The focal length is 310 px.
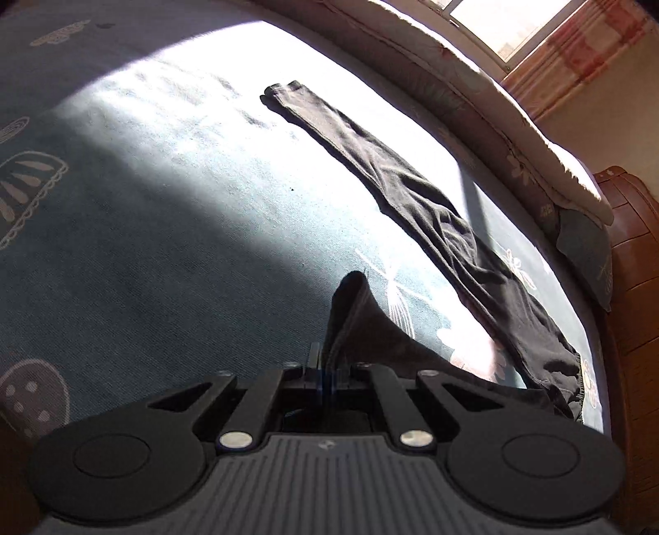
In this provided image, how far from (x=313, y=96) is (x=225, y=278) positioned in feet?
1.142

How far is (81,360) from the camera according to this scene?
0.131m

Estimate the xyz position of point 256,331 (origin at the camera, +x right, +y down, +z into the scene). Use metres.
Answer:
(-0.047, 0.037, 0.203)

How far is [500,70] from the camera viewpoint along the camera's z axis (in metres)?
1.640

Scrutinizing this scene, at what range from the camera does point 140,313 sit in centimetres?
16.6

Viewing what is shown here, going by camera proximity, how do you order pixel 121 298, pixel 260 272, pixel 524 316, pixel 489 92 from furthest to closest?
pixel 489 92
pixel 524 316
pixel 260 272
pixel 121 298

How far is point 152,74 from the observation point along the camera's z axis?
27.1 cm

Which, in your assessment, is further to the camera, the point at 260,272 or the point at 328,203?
the point at 328,203

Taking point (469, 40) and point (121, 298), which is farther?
point (469, 40)

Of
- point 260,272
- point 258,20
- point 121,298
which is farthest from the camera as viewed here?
point 258,20

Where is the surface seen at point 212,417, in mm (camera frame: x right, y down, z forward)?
(-30, 37, 71)

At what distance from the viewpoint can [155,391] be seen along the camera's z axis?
0.486 ft

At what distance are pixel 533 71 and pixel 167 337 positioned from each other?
8.474 ft

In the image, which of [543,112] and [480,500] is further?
[543,112]

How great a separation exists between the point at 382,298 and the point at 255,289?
0.394 ft

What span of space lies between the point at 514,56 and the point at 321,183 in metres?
2.506

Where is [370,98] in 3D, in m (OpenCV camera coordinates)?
(0.091, -0.363, 0.546)

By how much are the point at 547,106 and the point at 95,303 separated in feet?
8.825

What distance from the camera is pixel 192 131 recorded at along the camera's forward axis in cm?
26.0

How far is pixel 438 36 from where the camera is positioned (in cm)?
67.6

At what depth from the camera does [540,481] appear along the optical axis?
3.8cm

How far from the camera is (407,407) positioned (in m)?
0.071

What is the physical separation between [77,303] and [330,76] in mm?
572
